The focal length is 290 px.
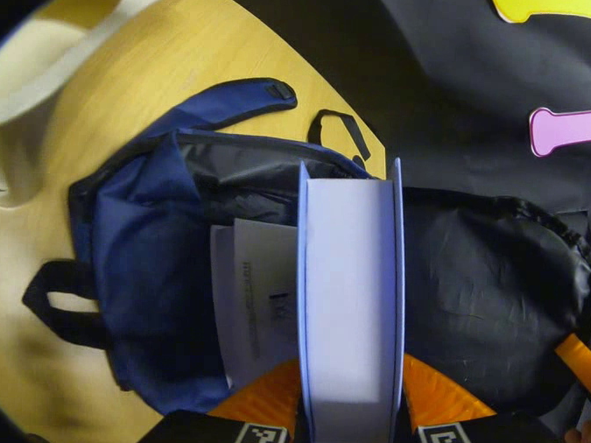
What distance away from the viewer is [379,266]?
9.4 cm

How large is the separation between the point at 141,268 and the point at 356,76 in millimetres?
443

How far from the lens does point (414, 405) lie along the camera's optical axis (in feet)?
0.244

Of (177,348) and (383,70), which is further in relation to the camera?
(383,70)

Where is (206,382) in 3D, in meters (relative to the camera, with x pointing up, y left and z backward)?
(-0.139, 0.079, -0.178)

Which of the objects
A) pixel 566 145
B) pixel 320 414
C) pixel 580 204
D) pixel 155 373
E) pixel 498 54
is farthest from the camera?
pixel 580 204

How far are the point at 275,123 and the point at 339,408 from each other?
32.9 centimetres

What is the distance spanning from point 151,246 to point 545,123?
2.067 ft

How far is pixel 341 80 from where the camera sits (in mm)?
423

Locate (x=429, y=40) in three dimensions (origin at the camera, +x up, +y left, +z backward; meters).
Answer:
(0.328, -0.181, -0.306)

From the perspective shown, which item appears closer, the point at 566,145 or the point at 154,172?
the point at 154,172

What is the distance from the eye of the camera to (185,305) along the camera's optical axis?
18.0 centimetres

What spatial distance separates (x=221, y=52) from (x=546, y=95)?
0.518 meters

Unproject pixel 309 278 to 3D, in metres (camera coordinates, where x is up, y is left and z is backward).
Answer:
(-0.024, -0.005, -0.099)

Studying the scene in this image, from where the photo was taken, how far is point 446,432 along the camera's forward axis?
0.048m

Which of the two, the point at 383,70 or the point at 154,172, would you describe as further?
the point at 383,70

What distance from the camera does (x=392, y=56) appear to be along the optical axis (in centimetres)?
34.7

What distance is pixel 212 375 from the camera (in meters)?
0.184

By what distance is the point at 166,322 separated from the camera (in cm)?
16.5

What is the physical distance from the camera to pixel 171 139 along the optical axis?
17.1 centimetres

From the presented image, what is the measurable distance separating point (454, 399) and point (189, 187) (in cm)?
20.3

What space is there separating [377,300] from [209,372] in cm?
16.9

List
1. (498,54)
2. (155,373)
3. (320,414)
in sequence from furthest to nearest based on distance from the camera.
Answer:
(498,54), (155,373), (320,414)
